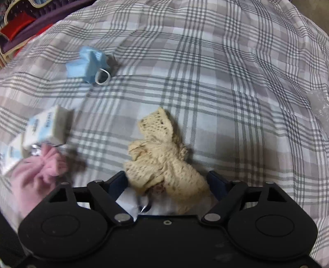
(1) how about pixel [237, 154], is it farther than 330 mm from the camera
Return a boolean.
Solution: False
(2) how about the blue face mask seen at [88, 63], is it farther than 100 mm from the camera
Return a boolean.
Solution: True
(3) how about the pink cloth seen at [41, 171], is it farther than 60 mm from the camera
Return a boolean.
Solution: True
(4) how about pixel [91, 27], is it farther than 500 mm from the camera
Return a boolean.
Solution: False
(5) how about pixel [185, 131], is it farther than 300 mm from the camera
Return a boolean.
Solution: False
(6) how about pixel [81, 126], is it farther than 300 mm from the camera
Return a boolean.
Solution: False
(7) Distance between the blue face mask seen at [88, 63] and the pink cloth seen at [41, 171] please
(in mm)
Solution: 142 mm
